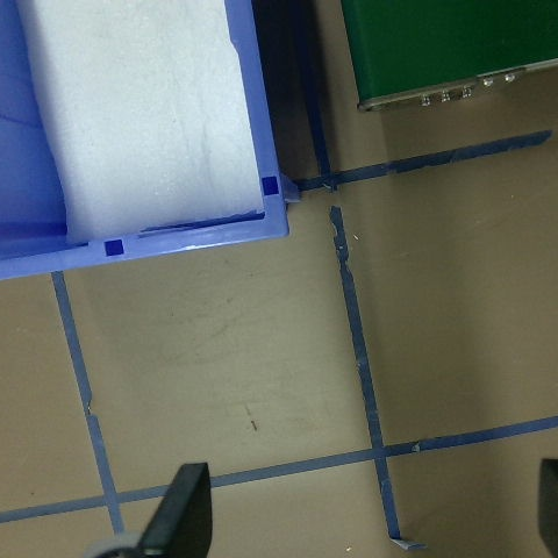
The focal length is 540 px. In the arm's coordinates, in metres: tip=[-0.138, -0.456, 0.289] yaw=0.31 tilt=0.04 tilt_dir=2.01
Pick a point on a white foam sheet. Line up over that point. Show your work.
White foam sheet: at (137, 80)
Where the gripper would land: (348, 323)
Offset right in the image ≈ -0.153 m
Offset up in the image ≈ 0.193 m
Image right, in the arm's axes = (cos(yaw), sin(yaw)) = (cos(0.31), sin(0.31)) = (0.952, 0.305)
Image up, in the arm's axes = (-sin(yaw), cos(yaw)) = (-0.305, 0.952)
Move = offset right × image right + offset up × image up = -0.153 × (0.952, 0.305) + 0.193 × (-0.305, 0.952) = (-0.205, 0.137) m
Goal = tip + move = (-0.138, -0.456) + (-0.205, 0.137) = (-0.343, -0.319) m
Length of the move = √((-0.205)² + 0.137²) = 0.247 m
Already lined up (within 0.02 m)? 0.247 ≥ 0.02, so no
